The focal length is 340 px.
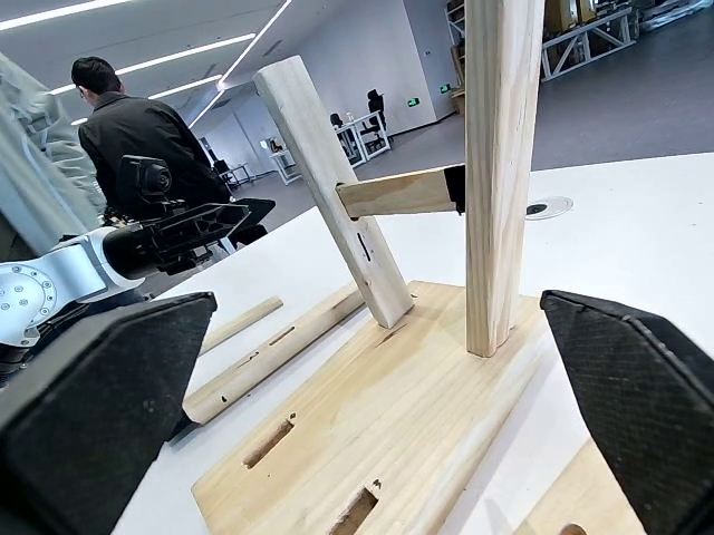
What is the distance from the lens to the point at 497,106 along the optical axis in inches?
5.16

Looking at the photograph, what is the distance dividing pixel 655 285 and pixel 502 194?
0.575 ft

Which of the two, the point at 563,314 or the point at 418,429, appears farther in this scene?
the point at 418,429

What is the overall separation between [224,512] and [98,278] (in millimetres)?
252

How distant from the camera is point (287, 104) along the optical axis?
22.0 cm

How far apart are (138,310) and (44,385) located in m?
0.02

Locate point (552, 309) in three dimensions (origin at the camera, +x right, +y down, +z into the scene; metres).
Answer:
(0.050, 0.007, 0.093)

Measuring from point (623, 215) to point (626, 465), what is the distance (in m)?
0.34

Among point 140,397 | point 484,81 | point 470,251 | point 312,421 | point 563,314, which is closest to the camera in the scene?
point 140,397

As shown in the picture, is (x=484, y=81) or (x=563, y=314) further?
(x=484, y=81)

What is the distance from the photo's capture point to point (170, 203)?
319mm

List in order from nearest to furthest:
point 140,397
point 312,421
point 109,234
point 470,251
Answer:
point 140,397 < point 470,251 < point 312,421 < point 109,234

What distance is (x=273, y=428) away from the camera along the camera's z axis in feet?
0.79

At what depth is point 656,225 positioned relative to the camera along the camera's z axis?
11.59 inches

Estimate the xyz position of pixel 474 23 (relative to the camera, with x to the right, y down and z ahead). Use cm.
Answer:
(3.7, -9.5, 12.3)

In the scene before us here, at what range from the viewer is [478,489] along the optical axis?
177 millimetres

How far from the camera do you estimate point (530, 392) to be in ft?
0.69

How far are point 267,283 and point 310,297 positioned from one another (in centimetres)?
15.7

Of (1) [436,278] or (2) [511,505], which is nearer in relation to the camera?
(2) [511,505]

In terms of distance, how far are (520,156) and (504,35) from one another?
4.7 cm

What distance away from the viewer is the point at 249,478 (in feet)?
0.69

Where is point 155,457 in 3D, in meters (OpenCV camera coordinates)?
(-0.045, 0.037, 0.071)

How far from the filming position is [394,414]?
0.678 feet
